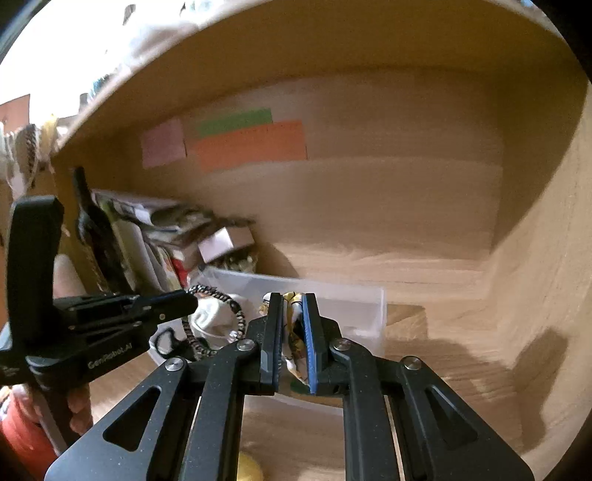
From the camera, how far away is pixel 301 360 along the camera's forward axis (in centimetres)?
9.9

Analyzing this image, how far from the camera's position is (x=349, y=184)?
32.1 centimetres

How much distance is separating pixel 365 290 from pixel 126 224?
16.17 inches

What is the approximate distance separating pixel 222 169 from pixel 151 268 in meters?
0.227

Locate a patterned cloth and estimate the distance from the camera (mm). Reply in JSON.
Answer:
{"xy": [296, 333], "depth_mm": 107}

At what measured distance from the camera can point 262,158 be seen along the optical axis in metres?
0.346

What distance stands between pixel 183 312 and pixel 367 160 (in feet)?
0.966

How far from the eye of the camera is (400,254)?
0.340 metres

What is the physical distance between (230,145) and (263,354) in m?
0.358

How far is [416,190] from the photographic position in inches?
11.36

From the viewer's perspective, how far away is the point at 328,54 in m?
0.179

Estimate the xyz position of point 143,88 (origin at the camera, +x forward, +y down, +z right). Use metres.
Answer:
(0.162, -0.168, -0.157)

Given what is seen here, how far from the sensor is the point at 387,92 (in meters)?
0.238

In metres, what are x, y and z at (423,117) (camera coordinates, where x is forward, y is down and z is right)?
(0.237, -0.174, 0.182)

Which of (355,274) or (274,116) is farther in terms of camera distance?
(355,274)

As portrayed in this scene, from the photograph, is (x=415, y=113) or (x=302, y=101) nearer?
(x=415, y=113)

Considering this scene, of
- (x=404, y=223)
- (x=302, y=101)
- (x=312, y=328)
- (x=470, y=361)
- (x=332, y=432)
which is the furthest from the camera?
(x=404, y=223)

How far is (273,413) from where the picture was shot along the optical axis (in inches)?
7.59
